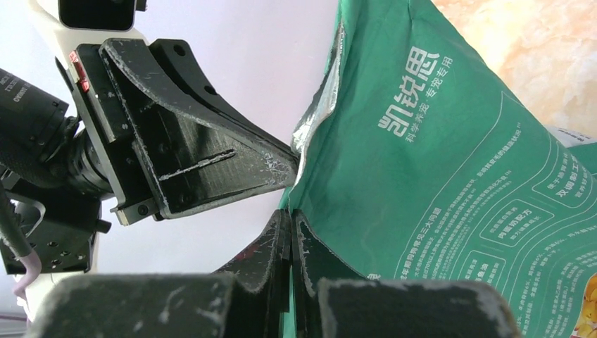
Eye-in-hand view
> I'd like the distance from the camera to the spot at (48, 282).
0.267 metres
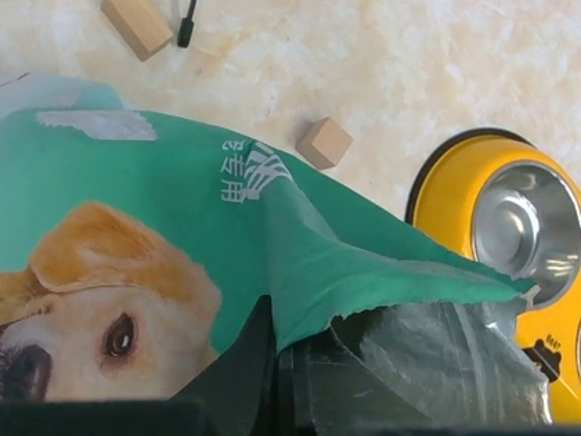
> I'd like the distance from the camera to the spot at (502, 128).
0.610 metres
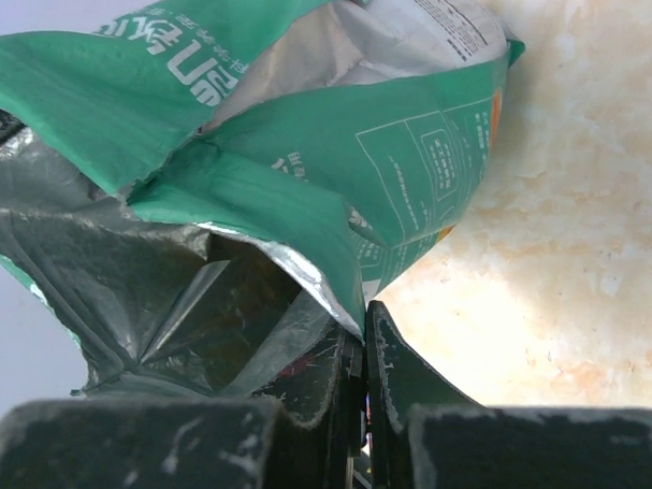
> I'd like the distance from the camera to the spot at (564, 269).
0.334 metres
